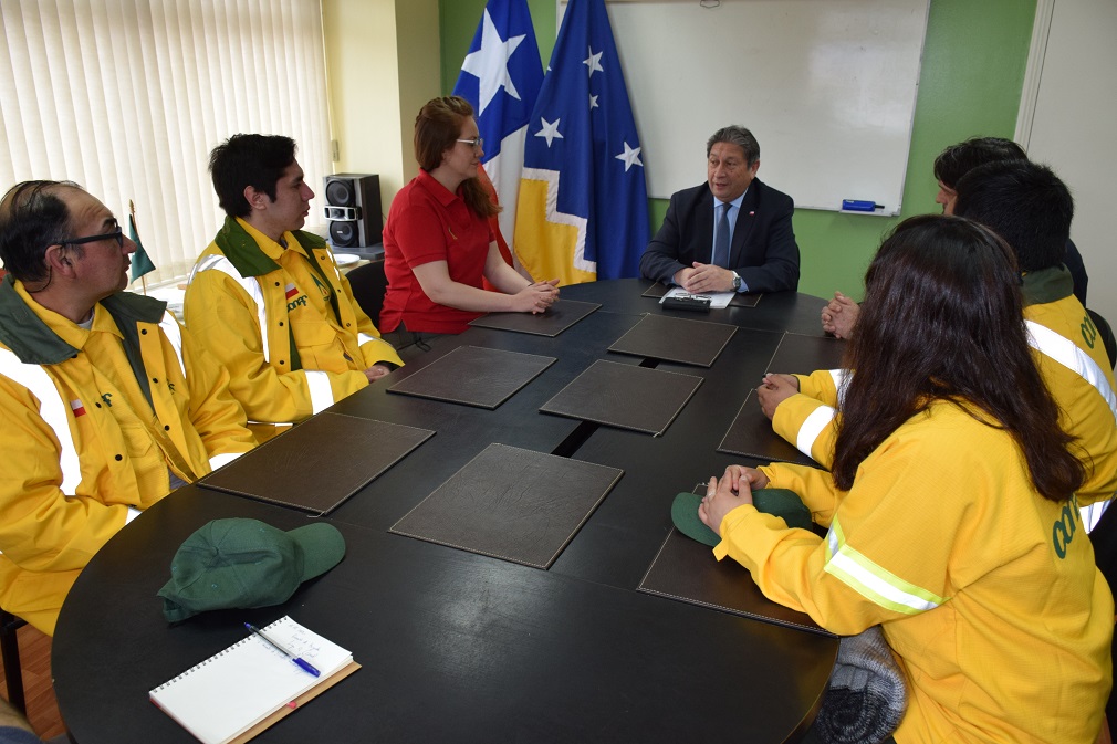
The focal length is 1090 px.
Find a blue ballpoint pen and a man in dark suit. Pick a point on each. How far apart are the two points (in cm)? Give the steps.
Blue ballpoint pen: at (281, 648), depth ≈ 164.7 cm
Man in dark suit: at (727, 227), depth ≈ 362.6 cm
Difference across the image ≈ 132.7 cm
Depth difference = 362.6 − 164.7 = 197.9 cm
Total distance = √(difference across the image² + depth difference²) = √(132.7² + 197.9²) = 238.3 cm
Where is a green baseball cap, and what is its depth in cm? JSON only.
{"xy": [247, 565], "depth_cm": 171.6}
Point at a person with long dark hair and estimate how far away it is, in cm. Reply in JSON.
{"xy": [449, 237], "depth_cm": 333.3}
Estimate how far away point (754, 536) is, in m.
1.787
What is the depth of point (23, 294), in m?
2.183
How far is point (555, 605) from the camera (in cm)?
172.8
